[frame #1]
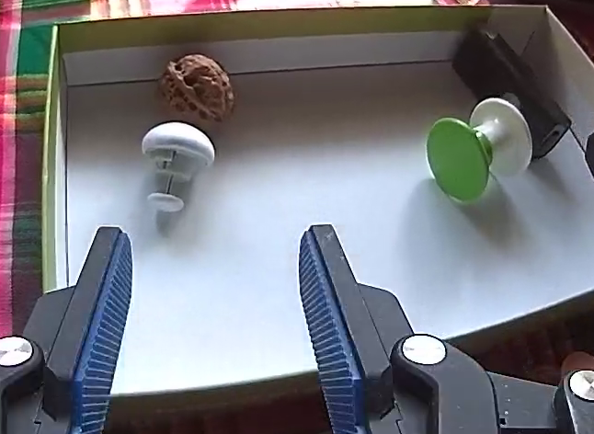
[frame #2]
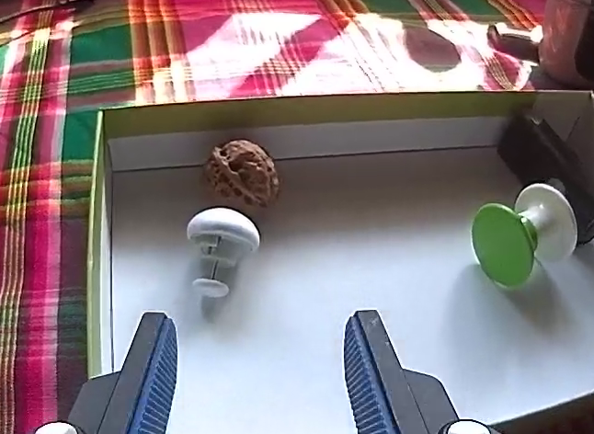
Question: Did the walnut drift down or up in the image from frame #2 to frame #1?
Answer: up

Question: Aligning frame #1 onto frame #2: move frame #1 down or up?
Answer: down

